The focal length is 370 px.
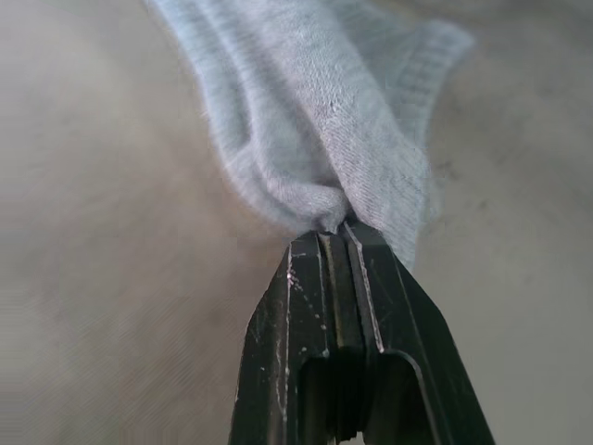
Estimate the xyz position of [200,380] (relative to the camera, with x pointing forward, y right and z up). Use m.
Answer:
(0.079, -0.021, -0.035)

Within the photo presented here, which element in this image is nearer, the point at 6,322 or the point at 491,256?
the point at 6,322

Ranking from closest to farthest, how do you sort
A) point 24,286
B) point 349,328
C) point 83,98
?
point 349,328
point 24,286
point 83,98

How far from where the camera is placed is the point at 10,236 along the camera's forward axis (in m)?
0.088

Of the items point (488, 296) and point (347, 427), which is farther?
point (488, 296)

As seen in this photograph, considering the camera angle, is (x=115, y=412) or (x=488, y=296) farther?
(x=488, y=296)

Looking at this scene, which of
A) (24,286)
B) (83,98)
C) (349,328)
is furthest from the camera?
(83,98)

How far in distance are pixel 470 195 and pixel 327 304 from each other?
0.252ft

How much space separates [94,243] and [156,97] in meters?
0.050

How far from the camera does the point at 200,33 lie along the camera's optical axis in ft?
0.385

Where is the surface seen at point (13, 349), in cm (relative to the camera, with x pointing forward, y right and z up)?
(7.7, -6.1, -2.7)

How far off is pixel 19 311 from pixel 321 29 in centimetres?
10.7

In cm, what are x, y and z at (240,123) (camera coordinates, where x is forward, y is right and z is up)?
(10.6, -1.7, 2.8)

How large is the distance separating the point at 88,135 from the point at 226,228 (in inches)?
1.96

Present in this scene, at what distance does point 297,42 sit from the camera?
10.6 centimetres

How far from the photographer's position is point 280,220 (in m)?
0.097

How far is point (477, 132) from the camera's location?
0.430ft

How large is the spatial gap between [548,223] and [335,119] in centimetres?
8.1

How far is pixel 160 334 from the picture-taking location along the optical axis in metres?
0.083

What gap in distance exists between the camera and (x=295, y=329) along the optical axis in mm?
58

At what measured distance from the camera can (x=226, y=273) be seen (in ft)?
0.299

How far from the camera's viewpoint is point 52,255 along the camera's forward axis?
0.286ft

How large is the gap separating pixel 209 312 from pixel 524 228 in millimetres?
101
